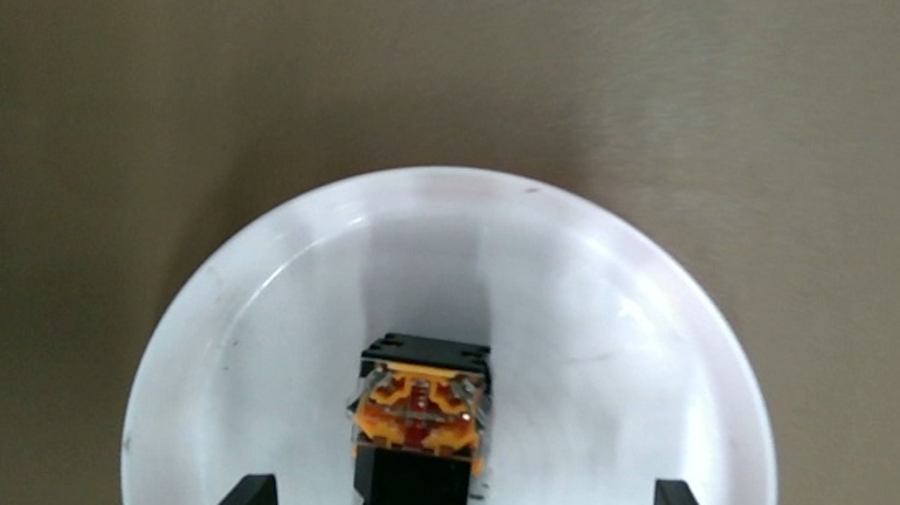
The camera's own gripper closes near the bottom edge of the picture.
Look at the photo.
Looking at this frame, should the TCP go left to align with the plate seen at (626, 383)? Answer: no
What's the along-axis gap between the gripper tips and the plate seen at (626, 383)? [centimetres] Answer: 2.9 centimetres
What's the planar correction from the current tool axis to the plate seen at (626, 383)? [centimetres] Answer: right: 4.5 centimetres, then up: 2.0 centimetres
